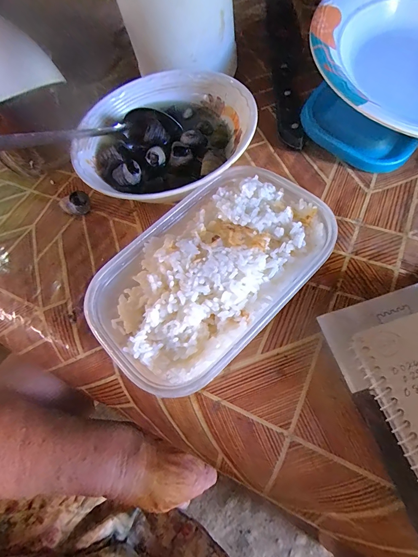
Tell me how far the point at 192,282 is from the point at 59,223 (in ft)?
0.600

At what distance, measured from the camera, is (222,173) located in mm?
231

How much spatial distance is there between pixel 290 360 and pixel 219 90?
0.848 feet

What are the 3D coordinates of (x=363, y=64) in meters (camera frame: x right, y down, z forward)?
(0.151, -0.210, 0.293)

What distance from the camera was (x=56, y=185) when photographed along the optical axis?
0.319 metres

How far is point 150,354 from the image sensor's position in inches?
7.35

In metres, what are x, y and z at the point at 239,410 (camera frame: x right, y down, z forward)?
(0.020, 0.089, 0.201)

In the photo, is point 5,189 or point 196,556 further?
point 196,556

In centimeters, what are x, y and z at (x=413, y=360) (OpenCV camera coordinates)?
(12.6, 5.1, 18.7)

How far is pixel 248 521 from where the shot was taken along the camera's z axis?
592 millimetres

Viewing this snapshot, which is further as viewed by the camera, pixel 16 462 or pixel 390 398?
pixel 16 462

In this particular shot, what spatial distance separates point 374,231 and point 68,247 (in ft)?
0.898

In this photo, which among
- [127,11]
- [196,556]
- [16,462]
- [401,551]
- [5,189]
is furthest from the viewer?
[196,556]

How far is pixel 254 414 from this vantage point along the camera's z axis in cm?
20.0

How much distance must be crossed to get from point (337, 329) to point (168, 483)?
202 mm

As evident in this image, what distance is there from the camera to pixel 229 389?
0.208 metres

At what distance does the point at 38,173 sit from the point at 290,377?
0.321 m

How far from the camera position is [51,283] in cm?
26.8

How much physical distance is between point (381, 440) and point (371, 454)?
0.034 ft

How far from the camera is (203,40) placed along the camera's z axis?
0.283m

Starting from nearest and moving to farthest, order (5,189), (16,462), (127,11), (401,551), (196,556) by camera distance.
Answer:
(401,551)
(16,462)
(127,11)
(5,189)
(196,556)

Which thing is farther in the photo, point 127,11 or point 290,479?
point 127,11

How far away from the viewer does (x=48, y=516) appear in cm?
30.9
